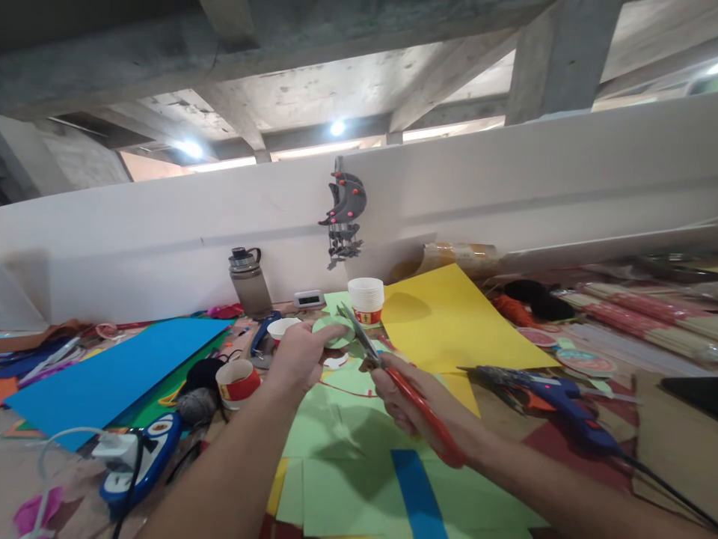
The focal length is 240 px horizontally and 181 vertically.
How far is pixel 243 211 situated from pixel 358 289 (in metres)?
0.39

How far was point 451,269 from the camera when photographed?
0.55 m

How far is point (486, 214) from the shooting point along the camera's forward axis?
0.66 m

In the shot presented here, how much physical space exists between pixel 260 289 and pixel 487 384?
1.642 ft

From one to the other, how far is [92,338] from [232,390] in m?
0.56

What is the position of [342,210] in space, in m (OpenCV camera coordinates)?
(-0.035, -0.158, 0.482)

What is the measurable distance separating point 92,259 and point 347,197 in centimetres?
72.0

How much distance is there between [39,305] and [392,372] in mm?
987

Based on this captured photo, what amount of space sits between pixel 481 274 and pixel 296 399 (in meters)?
0.60

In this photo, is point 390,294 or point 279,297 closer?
point 390,294

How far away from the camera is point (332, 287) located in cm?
69.0

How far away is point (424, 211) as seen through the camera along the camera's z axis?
0.60 meters

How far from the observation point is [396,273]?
0.71m

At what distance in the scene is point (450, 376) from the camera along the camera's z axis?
415mm

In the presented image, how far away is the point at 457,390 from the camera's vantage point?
0.39 metres

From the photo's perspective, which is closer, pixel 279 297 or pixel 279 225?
pixel 279 225

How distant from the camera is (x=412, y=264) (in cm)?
70.3

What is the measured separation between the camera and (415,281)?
0.57 meters

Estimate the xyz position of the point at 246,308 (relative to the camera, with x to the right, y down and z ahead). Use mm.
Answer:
(-306, 145, 599)

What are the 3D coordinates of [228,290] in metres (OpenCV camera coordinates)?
(-0.361, 0.081, 0.598)
